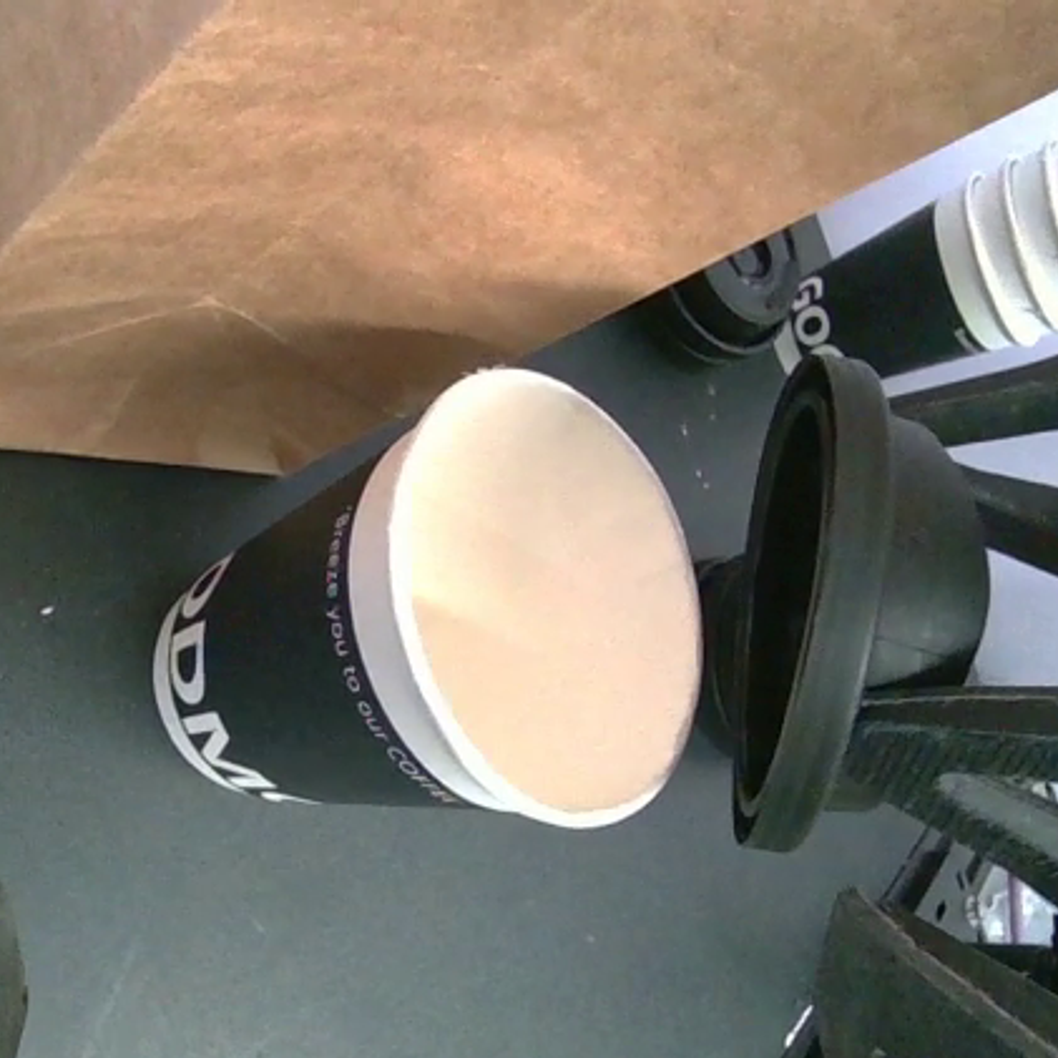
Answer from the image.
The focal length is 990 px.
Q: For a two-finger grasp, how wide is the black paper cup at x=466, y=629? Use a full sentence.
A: The black paper cup at x=466, y=629 has a width of 7.9 centimeters.
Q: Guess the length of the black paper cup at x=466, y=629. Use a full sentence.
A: Along its longest axis, the black paper cup at x=466, y=629 measures 11.2 centimeters.
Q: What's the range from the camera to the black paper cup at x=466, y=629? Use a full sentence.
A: The image puts the black paper cup at x=466, y=629 at a depth of 17.1 centimeters.
